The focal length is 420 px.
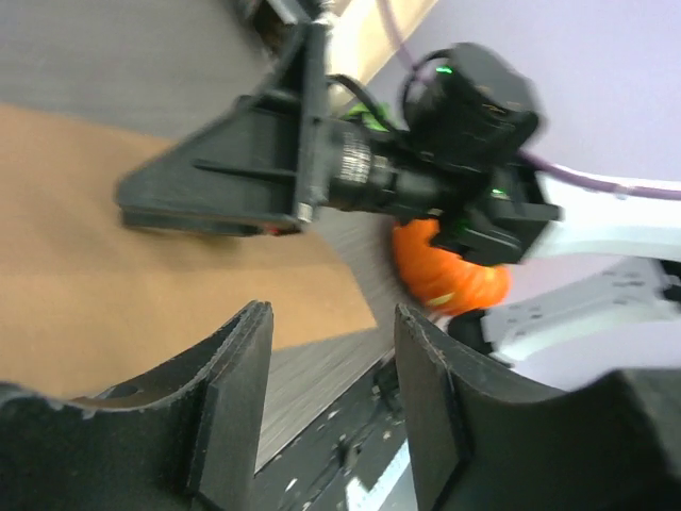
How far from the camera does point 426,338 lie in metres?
0.103

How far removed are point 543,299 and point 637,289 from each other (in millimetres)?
96

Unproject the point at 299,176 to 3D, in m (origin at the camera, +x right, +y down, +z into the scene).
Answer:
(-0.020, -0.039, 0.198)

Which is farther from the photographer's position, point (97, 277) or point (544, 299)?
point (544, 299)

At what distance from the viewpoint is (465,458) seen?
0.217 ft

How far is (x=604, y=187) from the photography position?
31.7cm

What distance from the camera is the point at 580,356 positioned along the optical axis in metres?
0.750

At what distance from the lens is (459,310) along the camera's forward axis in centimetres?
66.6

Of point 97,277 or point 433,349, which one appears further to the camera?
point 97,277

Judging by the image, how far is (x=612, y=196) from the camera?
314 millimetres

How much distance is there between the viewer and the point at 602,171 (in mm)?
683

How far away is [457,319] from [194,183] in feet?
1.491

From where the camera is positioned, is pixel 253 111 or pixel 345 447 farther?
pixel 345 447

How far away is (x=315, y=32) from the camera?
7.89 inches

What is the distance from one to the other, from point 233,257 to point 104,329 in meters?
0.108

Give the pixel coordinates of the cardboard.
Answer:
(138, 287)

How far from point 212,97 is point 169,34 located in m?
0.093

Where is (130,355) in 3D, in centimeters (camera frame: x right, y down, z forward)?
(-10.6, 4.9, 20.9)
